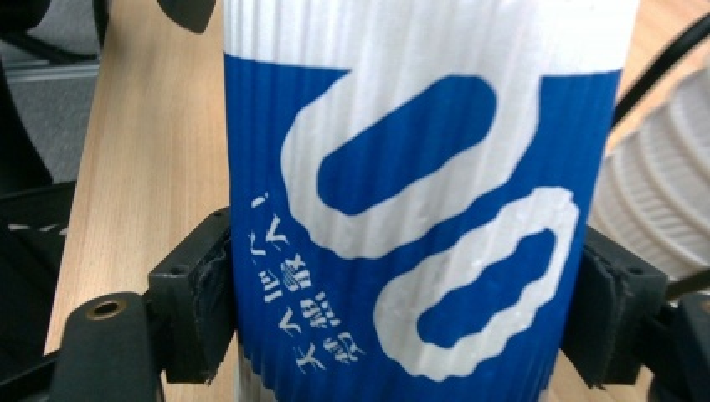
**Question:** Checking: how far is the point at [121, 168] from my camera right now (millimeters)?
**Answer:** It's roughly 220 millimeters from the lens.

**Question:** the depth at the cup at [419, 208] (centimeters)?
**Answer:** 4.7 centimeters or so.

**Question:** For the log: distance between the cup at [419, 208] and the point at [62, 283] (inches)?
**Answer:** I get 8.1 inches.

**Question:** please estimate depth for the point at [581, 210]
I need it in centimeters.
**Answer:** About 5.3 centimeters.

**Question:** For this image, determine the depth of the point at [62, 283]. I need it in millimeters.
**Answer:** Its depth is about 178 millimeters.

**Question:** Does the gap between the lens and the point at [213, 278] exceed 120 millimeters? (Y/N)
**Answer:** N

